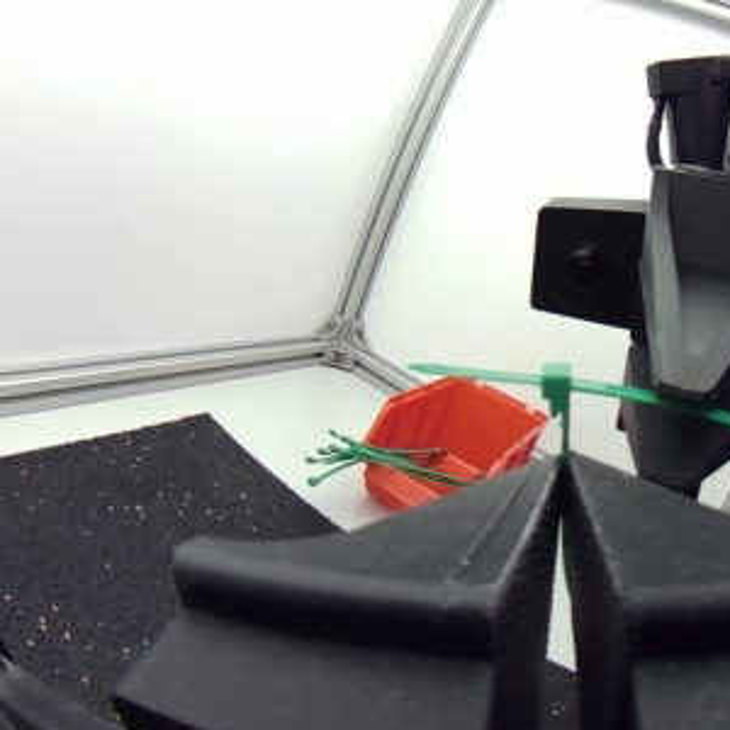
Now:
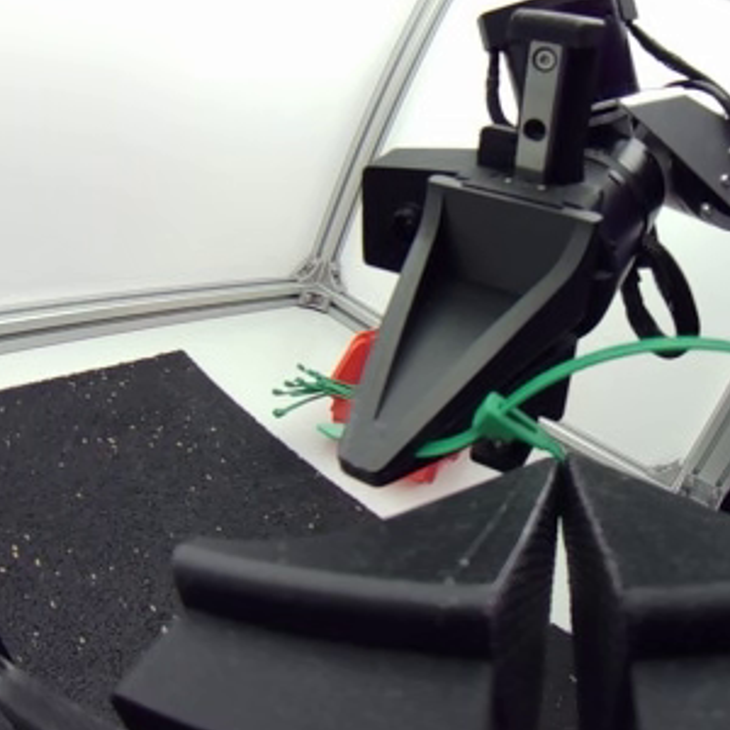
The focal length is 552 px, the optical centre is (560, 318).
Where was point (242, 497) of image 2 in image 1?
hidden
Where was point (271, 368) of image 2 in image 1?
[300, 433]
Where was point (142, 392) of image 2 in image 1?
[168, 458]
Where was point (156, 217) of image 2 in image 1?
[177, 276]
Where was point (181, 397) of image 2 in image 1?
[209, 463]
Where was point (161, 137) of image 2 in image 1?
[180, 194]
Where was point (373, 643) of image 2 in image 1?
on the gripper
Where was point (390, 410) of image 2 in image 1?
moved
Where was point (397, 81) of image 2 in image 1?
[417, 135]
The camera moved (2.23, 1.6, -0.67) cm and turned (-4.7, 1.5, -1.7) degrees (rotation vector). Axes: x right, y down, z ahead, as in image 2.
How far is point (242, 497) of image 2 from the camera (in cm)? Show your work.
Match in image 1: hidden, so can't triangulate
Estimated depth ≈ 41.5 cm
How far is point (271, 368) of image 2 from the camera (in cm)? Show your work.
Match in image 1: (300, 433)
Lens distortion: too large to triangulate
Estimated depth ≈ 65.9 cm
